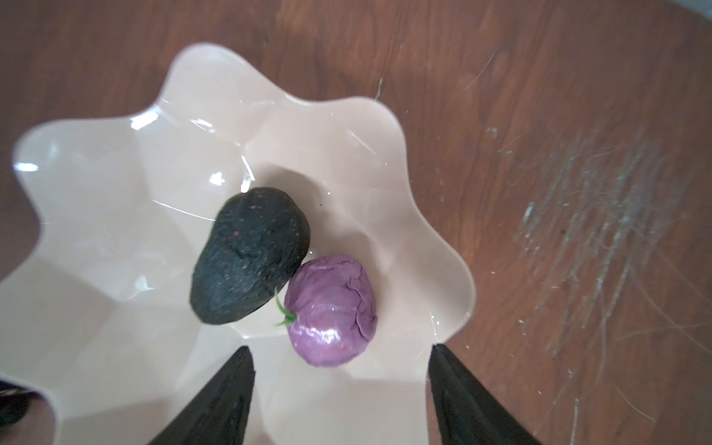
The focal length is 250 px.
### Could a small rightward step, from the camera's view, help line the gripper up with the avocado?
no

### Seen from the camera, would moving rightward make the gripper's sideways miss of the avocado worse?
yes

